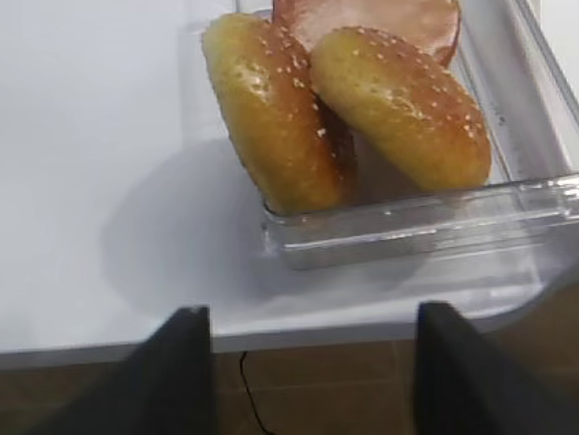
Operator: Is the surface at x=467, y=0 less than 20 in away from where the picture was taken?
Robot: Yes.
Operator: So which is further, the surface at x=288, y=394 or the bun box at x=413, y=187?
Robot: The surface at x=288, y=394.
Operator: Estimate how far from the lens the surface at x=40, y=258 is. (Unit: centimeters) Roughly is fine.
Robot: 31 cm.
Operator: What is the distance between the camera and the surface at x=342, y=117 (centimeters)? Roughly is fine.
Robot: 24 cm.
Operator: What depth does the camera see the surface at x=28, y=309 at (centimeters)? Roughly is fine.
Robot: 29 cm.
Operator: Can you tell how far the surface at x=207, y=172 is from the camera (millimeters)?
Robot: 326 mm.
